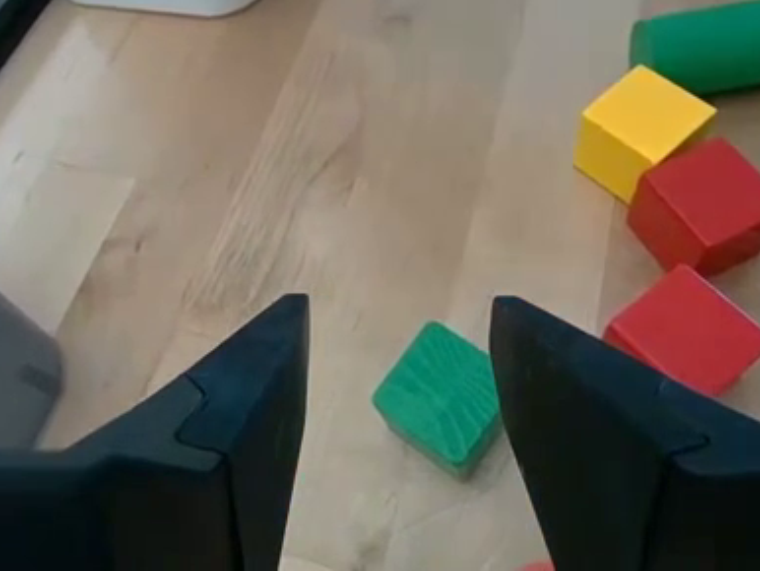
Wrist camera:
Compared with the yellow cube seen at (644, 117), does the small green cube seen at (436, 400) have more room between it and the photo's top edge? yes
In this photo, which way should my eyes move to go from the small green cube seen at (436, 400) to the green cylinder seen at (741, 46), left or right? right
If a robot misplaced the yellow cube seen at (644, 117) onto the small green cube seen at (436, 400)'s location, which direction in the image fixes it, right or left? right
